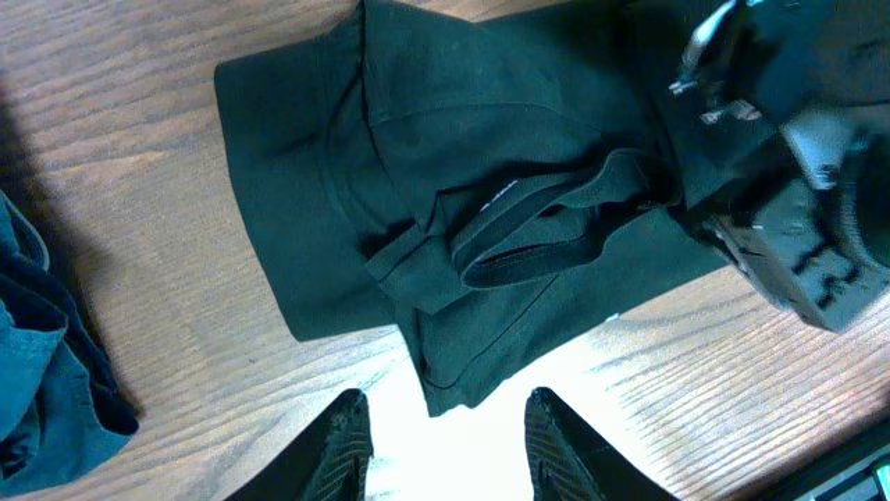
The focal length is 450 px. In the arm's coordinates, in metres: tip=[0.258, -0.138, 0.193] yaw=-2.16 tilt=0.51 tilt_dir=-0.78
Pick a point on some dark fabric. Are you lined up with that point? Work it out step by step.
Dark fabric: at (422, 124)
Spot straight below the gripper: (414, 319)
Offset right in the image ≈ 0.003 m
Offset up in the image ≈ 0.116 m
Image right, in the arm's axes = (cos(yaw), sin(yaw)) = (cos(-2.16), sin(-2.16)) = (-0.556, -0.831)
Image up, in the arm's axes = (-sin(yaw), cos(yaw)) = (0.831, -0.556)
Move = offset right · image right + offset up · image up = 0.003 · (-0.556, -0.831) + 0.116 · (0.831, -0.556) = (0.095, -0.067) m
Goal = tip + move = (0.258, -0.138) + (0.095, -0.067) = (0.353, -0.205) m
Length of the move = √(0.095² + (-0.067)²) = 0.116 m
Lined up (within 0.02 m)? 0.116 ≥ 0.02, so no
